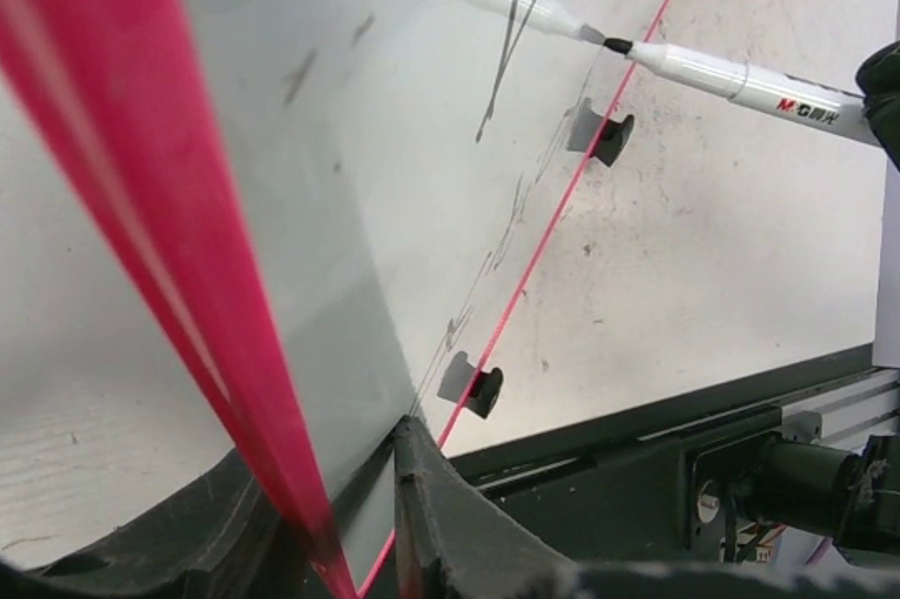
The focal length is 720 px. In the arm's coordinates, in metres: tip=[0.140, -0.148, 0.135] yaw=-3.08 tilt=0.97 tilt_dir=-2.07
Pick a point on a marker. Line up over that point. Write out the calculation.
Marker: at (777, 95)
Spot straight below the gripper: (132, 361)
Gap right in the image ≈ 0.104 m
Gap up in the image ≈ 0.075 m
Image right, in the arm's axes = (cos(yaw), sin(yaw)) = (cos(-3.08), sin(-3.08)) = (-0.998, -0.062)
Image up, in the arm's axes = (-sin(yaw), cos(yaw)) = (0.062, -0.998)
Move = gap right · image right + gap up · image up = 0.104 · (-0.998, -0.062) + 0.075 · (0.062, -0.998) = (-0.099, -0.081) m
Goal = tip + move = (0.140, -0.148) + (-0.099, -0.081) = (0.041, -0.229) m
Length of the move = √((-0.099)² + (-0.081)²) = 0.128 m
Lined up before the move (within 0.02 m)? 0.128 ≥ 0.02, so no
